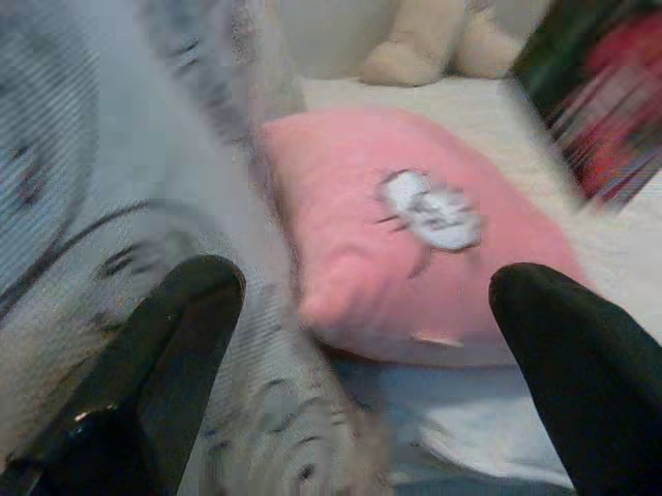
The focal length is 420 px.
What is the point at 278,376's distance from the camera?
15.7 cm

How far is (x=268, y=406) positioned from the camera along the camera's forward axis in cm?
15.0

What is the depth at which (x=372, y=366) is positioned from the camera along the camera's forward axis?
1.114 feet

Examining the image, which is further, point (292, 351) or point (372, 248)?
point (372, 248)

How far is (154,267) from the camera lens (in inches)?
4.20

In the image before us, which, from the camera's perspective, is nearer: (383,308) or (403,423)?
(383,308)

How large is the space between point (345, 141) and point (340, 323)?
194mm

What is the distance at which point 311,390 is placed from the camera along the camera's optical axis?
178 millimetres

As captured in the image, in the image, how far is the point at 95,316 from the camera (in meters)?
0.09

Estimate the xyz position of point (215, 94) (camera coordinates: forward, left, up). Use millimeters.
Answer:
(219, 62, 80)

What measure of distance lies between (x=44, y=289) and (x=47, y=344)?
0.034ft

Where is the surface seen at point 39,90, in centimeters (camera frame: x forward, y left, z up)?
(8.6, 6.0, 3.2)

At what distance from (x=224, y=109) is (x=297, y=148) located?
18.6 centimetres

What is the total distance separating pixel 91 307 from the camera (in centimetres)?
8.8

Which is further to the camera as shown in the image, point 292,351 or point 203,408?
point 292,351

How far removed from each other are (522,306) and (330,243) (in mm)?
193

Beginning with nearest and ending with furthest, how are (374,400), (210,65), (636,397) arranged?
(636,397) → (210,65) → (374,400)

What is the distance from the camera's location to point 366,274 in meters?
0.26

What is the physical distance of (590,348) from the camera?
0.07 m

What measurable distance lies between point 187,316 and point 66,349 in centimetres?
2.9

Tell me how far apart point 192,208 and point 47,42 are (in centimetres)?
5.3

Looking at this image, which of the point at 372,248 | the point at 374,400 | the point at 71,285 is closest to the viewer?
the point at 71,285

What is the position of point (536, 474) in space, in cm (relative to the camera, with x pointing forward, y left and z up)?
(31.7, -15.1, -17.0)
